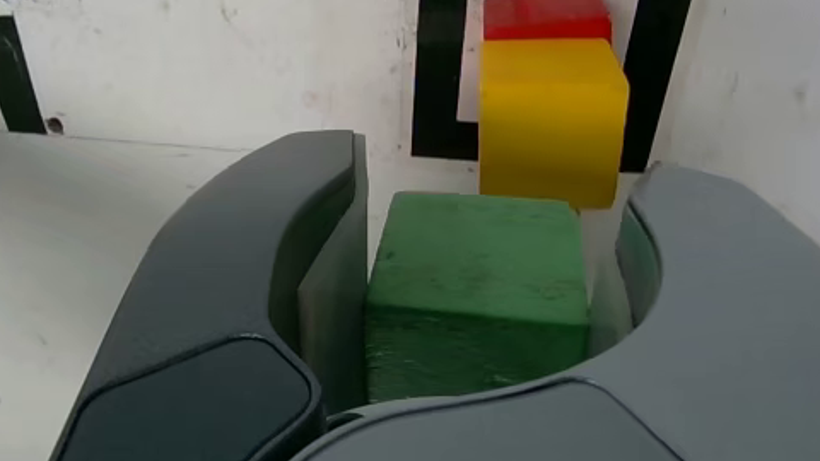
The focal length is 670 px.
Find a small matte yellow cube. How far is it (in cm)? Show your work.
Location: (552, 94)
Edges: (480, 120), (624, 124)
Apparent size = √((624 − 480)² + (124 − 120)²) = 144 px
Physical size ≈ 3.9 cm
Depth = focal length × physical size ÷ apparent size = 670 × 3.9 ÷ 144 = 18.1 cm
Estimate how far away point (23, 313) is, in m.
0.380
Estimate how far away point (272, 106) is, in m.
0.285
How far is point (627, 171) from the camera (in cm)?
27.5
